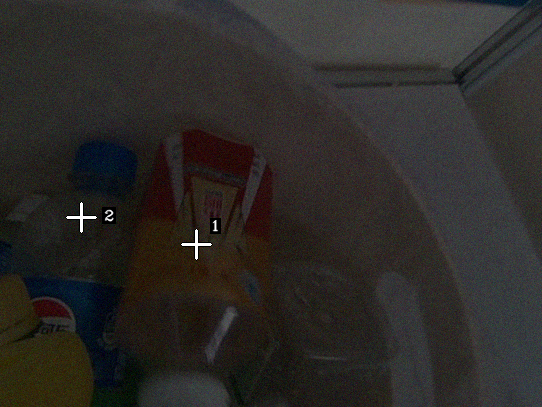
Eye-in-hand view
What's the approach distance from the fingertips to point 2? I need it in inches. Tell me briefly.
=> Something like 5.7 inches.
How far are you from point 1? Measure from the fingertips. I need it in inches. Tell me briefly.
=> Roughly 5.3 inches.
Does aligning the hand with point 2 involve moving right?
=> No
